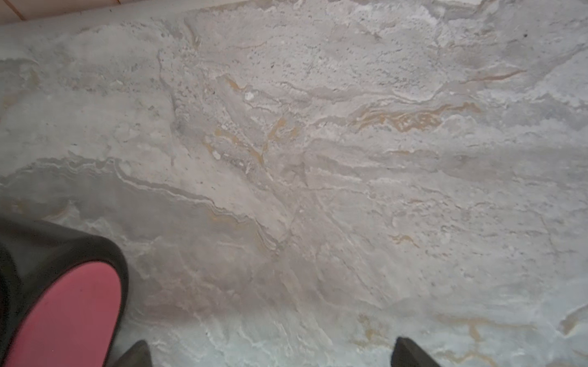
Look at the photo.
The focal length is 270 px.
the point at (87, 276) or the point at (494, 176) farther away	the point at (494, 176)
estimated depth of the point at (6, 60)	18.5 cm
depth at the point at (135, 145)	16.7 cm
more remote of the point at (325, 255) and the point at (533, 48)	the point at (533, 48)
